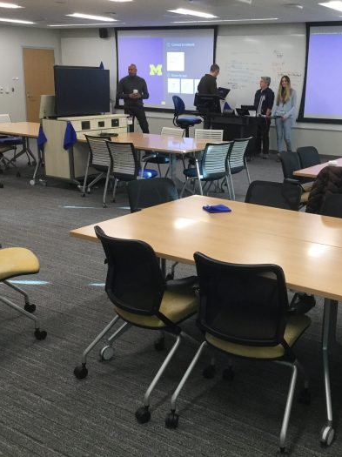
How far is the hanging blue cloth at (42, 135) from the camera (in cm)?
708.2
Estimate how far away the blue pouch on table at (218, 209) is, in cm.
338.3
